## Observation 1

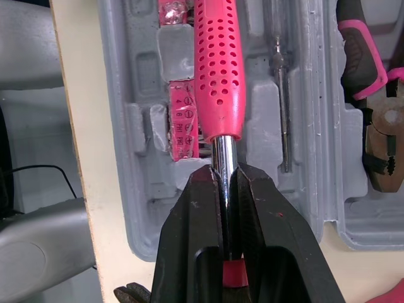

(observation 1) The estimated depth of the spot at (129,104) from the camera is 0.150 m.
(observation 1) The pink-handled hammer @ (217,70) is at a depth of 0.097 m.
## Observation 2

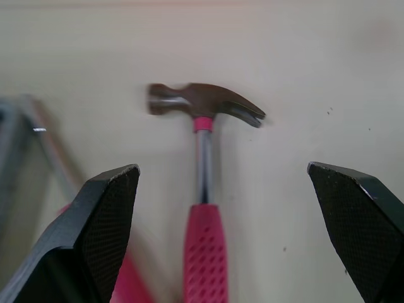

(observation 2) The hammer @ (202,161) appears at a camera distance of 0.135 m.
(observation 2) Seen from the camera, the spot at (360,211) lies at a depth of 0.070 m.
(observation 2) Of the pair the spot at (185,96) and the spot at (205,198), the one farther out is the spot at (185,96).
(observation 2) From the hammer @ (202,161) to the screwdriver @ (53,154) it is 0.083 m.
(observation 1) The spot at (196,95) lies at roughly 0.100 m from the camera.
